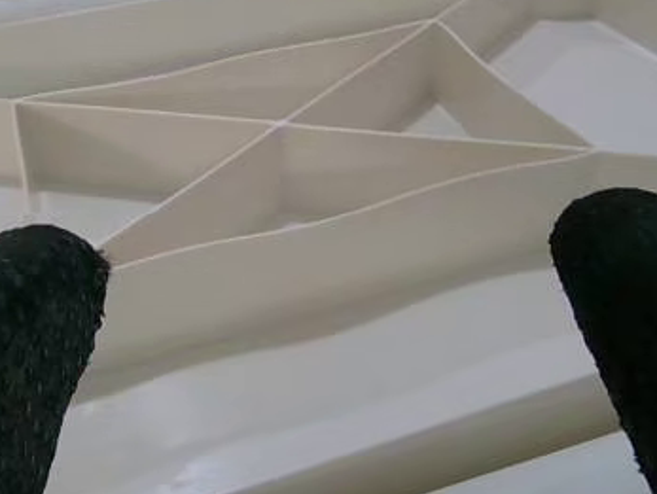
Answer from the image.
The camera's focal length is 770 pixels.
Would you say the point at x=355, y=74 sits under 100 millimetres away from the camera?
no
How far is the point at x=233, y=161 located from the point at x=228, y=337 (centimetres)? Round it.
6
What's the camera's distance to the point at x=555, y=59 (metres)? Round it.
0.34
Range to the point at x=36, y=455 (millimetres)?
83
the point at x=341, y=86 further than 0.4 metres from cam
no
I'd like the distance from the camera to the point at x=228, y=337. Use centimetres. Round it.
21
